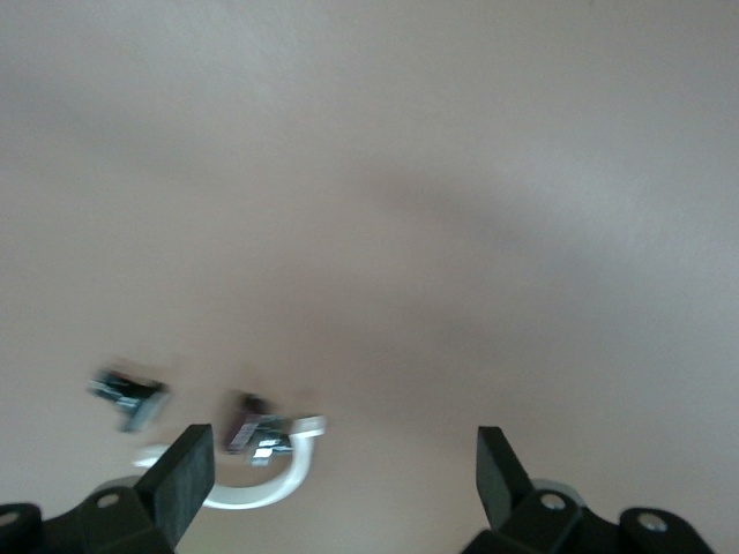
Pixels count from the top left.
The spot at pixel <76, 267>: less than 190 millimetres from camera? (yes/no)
no
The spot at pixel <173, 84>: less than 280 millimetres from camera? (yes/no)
no
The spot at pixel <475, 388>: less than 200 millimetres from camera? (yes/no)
no
